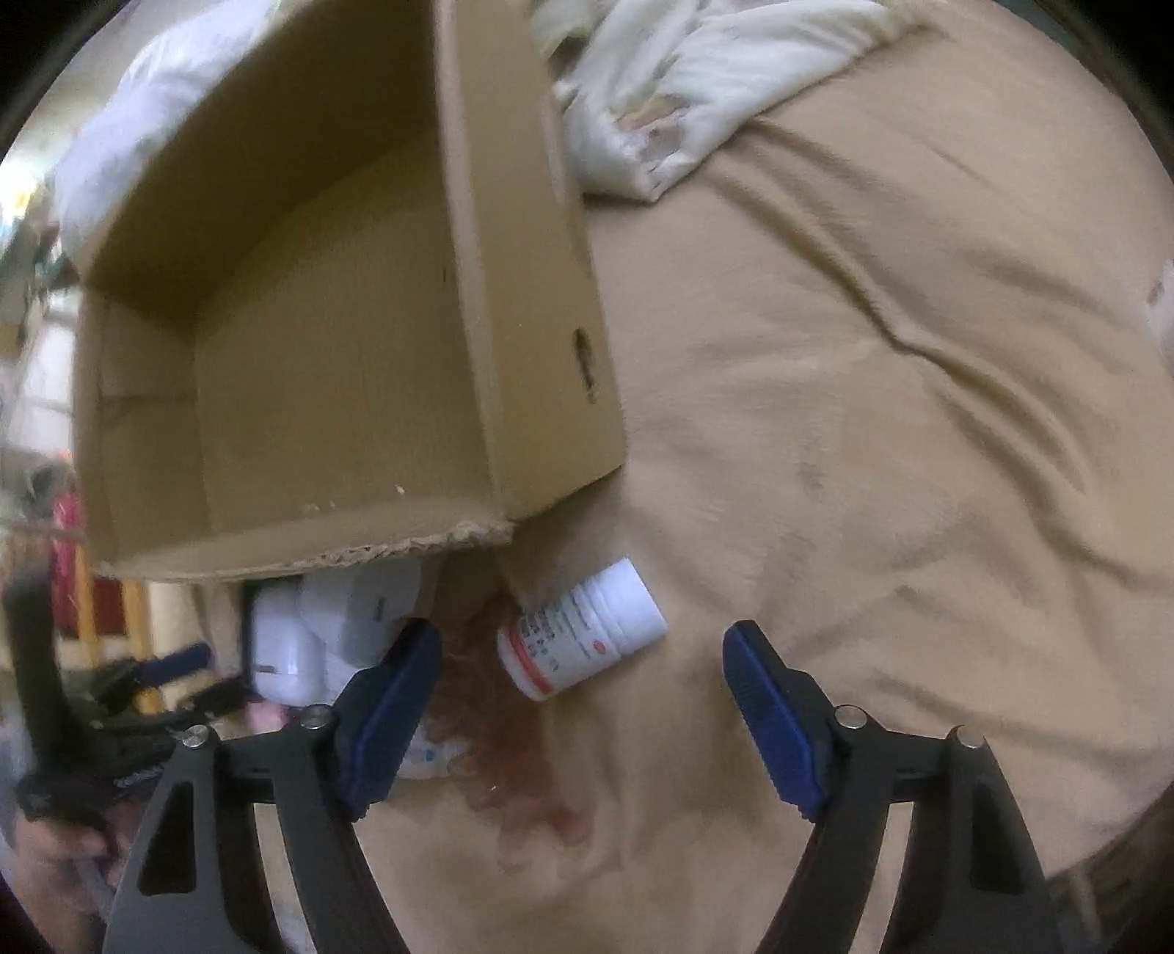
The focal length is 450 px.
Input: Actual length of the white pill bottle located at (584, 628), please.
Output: 1.9 in
